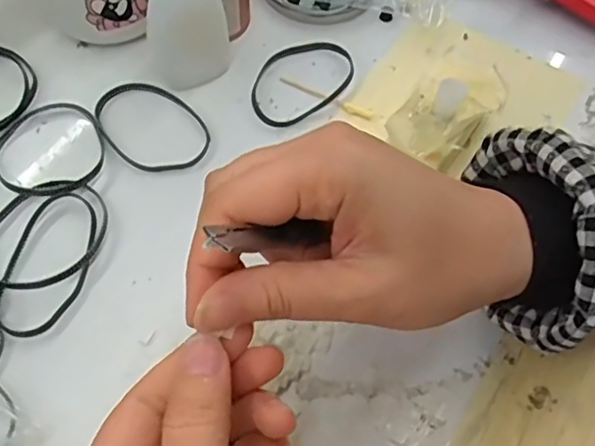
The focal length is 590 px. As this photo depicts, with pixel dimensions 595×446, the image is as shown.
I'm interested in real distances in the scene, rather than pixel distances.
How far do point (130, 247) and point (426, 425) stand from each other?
163 mm

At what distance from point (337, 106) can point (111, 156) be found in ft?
0.42

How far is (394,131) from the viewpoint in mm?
289

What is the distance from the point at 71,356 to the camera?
0.27 metres

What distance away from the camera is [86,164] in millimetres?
314

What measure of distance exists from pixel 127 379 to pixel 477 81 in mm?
228

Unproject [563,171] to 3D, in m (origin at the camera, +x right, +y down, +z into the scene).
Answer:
(0.094, -0.018, 0.209)

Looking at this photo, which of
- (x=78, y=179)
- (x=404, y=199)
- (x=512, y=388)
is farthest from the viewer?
(x=78, y=179)

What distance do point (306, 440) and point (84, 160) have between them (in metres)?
0.18

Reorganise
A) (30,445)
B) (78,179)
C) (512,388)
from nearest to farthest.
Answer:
(30,445) < (512,388) < (78,179)

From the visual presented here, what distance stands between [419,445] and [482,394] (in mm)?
38

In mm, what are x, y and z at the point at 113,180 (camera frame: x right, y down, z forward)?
(-97, -22, 314)

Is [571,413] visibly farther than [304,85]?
No

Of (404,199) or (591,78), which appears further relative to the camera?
(591,78)

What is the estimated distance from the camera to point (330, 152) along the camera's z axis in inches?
7.41

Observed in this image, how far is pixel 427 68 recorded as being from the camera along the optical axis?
1.049ft

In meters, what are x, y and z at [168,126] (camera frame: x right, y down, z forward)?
(-0.071, -0.054, 0.331)

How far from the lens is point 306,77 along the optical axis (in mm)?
355

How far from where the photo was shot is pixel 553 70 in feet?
1.21

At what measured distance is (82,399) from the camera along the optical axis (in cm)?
25.8

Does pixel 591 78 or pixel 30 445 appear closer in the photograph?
pixel 30 445

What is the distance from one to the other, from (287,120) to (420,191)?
0.530 ft

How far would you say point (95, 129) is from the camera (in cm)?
32.7
